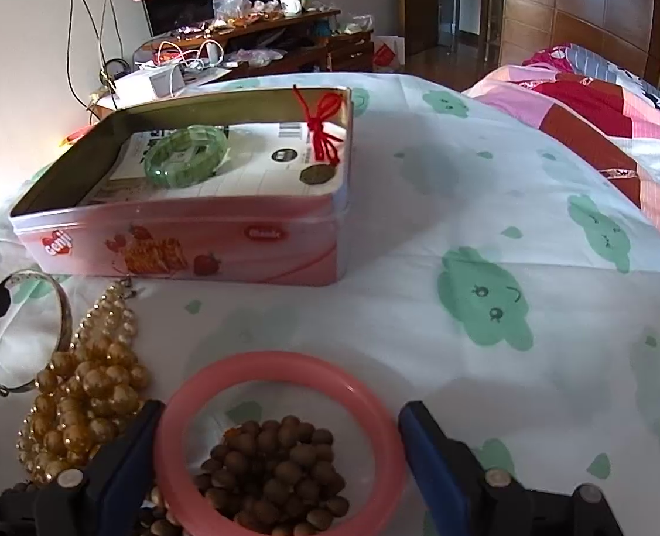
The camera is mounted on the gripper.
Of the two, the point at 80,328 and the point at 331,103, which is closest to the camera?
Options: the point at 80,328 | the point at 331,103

the point at 80,328

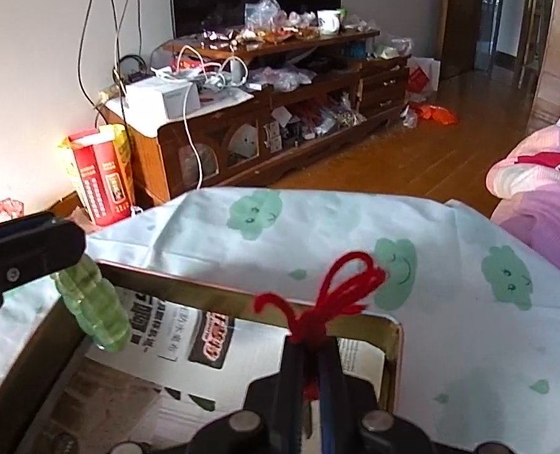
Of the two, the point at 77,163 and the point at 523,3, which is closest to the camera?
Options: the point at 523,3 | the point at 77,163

the point at 77,163

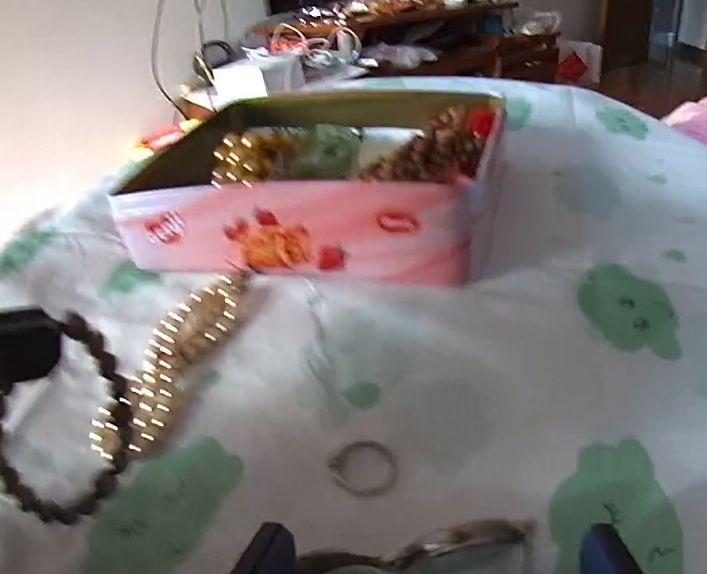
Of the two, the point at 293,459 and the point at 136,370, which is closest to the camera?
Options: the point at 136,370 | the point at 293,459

the point at 293,459

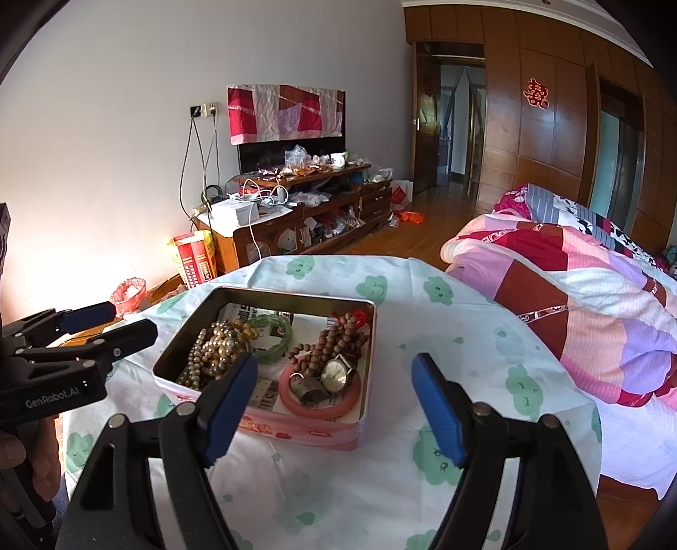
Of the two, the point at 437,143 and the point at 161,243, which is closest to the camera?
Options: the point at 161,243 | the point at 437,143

the point at 161,243

